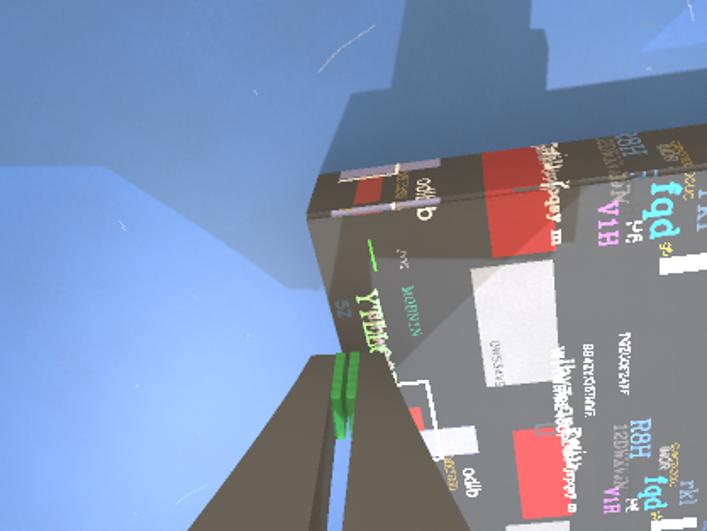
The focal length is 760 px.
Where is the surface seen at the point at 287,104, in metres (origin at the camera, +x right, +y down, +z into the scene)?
(-0.014, -0.036, 0.173)

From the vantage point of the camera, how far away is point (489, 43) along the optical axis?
0.161m

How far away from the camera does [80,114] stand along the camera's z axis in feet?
0.591

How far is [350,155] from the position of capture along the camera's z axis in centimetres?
17.8

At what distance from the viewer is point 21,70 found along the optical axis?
0.176 meters

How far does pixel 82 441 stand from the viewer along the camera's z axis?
0.237 metres

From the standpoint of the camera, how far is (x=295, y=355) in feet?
0.692

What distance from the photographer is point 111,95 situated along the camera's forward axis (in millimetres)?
177

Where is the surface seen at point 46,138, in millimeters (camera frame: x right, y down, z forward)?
(-70, -29, 184)

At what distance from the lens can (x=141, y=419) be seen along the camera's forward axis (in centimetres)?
23.0
